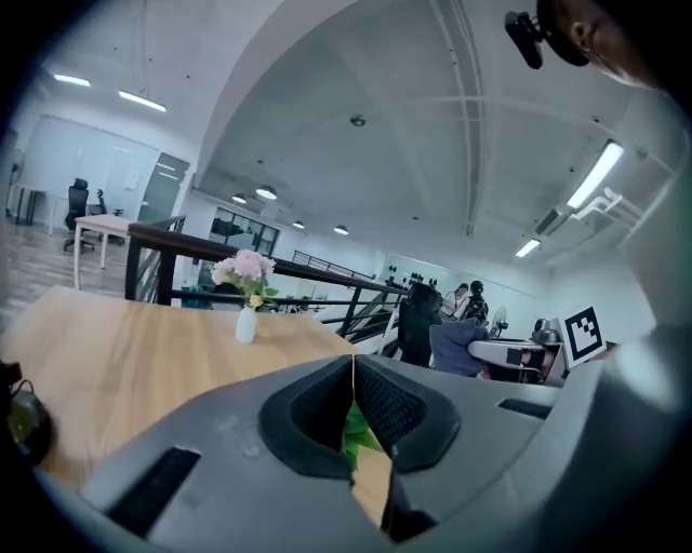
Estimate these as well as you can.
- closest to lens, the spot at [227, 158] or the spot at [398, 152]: The spot at [398, 152]
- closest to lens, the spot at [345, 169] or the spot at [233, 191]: The spot at [345, 169]
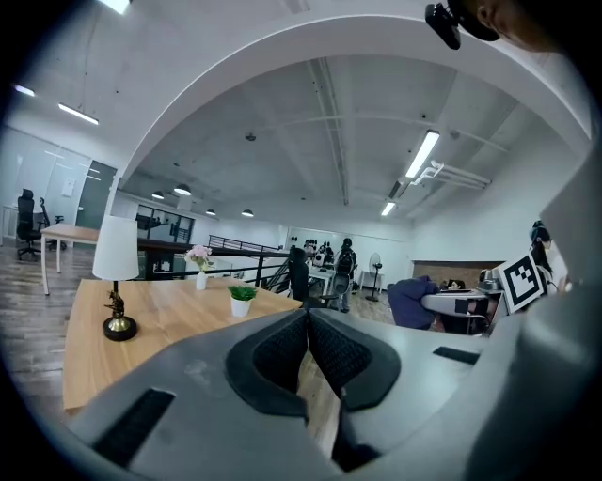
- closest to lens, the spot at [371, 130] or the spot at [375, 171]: The spot at [371, 130]
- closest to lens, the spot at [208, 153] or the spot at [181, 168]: The spot at [208, 153]
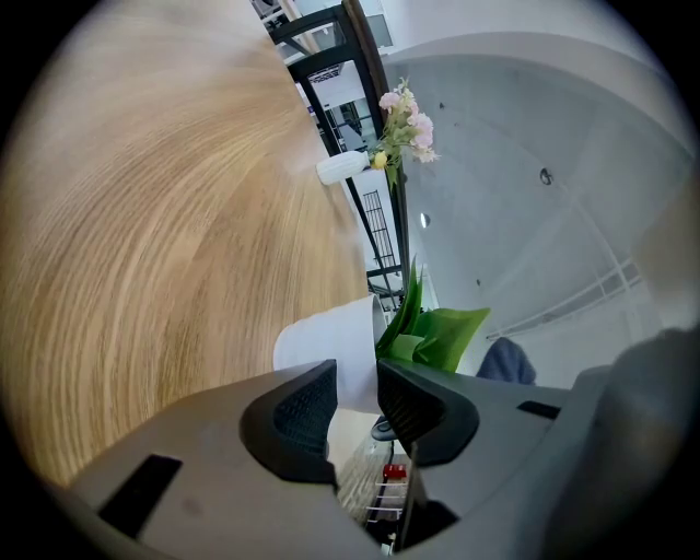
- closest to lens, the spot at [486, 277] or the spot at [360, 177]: The spot at [486, 277]
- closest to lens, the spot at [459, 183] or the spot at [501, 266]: The spot at [501, 266]
